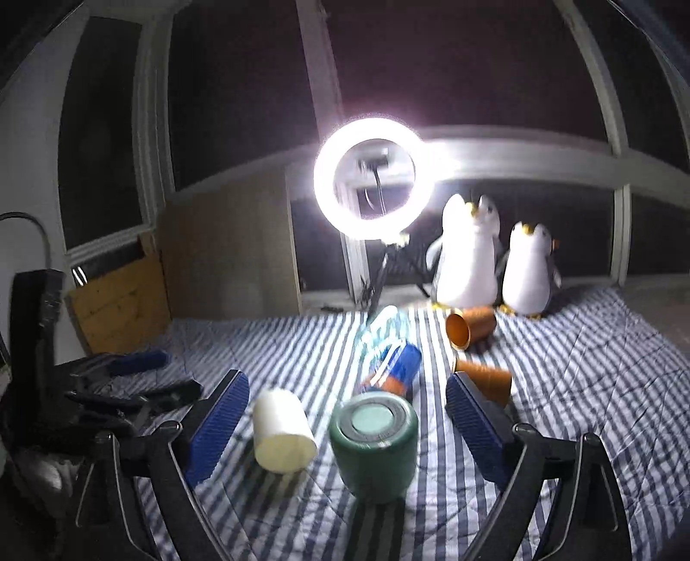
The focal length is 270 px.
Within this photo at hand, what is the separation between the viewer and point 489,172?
0.545 m

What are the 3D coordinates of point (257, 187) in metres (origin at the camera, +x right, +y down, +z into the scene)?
(-0.244, -0.308, 0.657)

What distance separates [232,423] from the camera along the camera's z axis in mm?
93

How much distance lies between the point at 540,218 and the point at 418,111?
1.468ft

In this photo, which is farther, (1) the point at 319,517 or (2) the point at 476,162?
(2) the point at 476,162

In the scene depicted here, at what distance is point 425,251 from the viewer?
69.3 cm

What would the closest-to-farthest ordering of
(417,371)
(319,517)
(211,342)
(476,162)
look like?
(319,517) < (417,371) < (476,162) < (211,342)

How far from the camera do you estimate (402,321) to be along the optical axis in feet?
1.576

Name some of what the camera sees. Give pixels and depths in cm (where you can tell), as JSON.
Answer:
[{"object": "blue-and-orange bottle", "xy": [395, 367], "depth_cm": 36.2}, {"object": "ring light", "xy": [373, 177]}, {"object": "white cup", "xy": [283, 436], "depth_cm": 26.0}, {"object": "striped bed", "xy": [582, 388]}, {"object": "green cup", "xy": [374, 445], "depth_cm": 17.9}, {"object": "clear bottle", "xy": [384, 328]}]

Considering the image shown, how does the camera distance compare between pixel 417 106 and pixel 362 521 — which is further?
pixel 417 106

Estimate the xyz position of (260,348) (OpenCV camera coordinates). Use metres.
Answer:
(-0.199, 0.113, 0.590)

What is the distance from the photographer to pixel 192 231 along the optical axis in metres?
0.746

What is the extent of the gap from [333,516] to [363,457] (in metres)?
0.117

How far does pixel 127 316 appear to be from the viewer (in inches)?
25.64

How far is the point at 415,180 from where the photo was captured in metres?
0.548

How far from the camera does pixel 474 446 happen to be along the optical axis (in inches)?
3.07

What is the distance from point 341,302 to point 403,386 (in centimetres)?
46.7

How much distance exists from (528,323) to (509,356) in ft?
0.435
